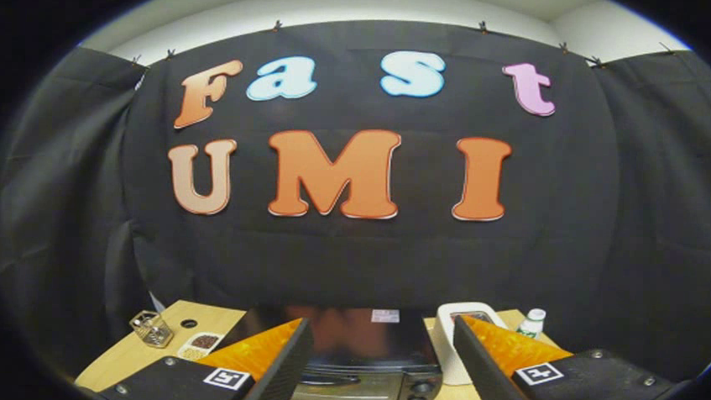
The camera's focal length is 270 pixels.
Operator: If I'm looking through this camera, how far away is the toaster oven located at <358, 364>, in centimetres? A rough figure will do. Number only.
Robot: 33
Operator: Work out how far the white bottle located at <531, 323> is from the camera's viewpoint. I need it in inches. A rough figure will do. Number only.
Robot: 16
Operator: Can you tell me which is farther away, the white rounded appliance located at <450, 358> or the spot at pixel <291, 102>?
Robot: spot at pixel <291, 102>
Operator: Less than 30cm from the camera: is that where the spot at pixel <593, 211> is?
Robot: No.
